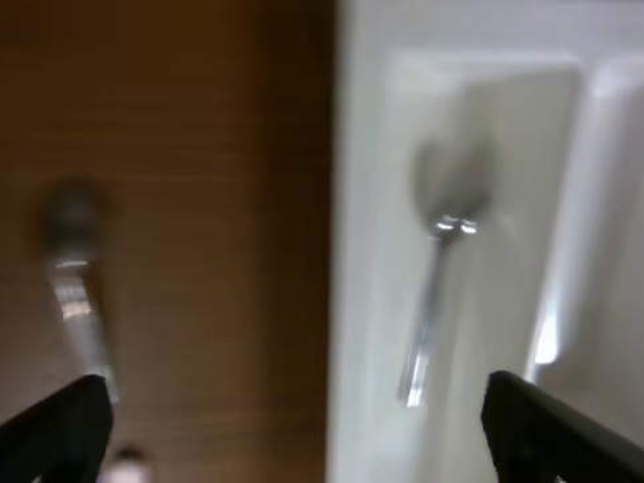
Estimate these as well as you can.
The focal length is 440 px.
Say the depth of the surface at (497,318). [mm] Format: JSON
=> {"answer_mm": 225}
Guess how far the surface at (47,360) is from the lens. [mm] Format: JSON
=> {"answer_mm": 234}
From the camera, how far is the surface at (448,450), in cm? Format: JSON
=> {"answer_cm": 25.8}
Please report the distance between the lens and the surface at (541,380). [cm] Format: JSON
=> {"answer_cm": 26.3}
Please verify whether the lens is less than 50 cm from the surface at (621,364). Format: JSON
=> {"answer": true}
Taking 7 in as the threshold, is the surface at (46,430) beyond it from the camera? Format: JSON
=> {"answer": false}
